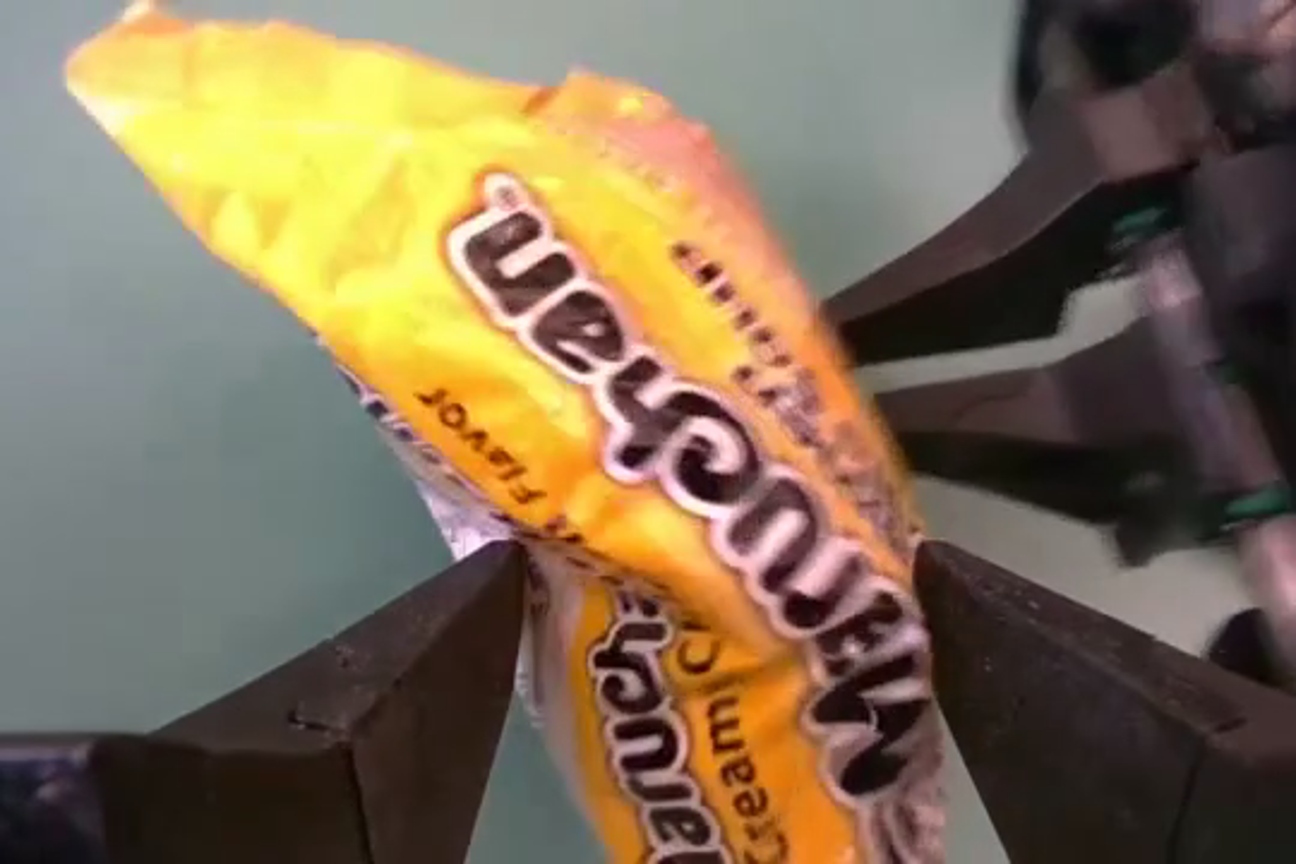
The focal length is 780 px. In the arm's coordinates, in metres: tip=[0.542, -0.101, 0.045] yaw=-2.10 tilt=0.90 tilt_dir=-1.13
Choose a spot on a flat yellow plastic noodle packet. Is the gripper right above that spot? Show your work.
Flat yellow plastic noodle packet: at (668, 457)
Going straight down, the gripper lands at: (721, 575)
Offset right in the image ≈ -0.020 m
Offset up in the image ≈ 0.009 m
Image right, in the arm's axes = (cos(yaw), sin(yaw)) = (cos(-2.10), sin(-2.10)) = (-0.505, -0.863)
Image up, in the arm's axes = (-sin(yaw), cos(yaw)) = (0.863, -0.505)
Move = offset right * image right + offset up * image up = -0.020 * (-0.505, -0.863) + 0.009 * (0.863, -0.505) = (0.018, 0.013) m
Target = tip + move = (0.542, -0.101) + (0.018, 0.013) = (0.560, -0.088) m
Length of the move = sqrt(0.018^2 + 0.013^2) = 0.022 m
Lined up (within 0.02 m)? 0.022 >= 0.02, so no
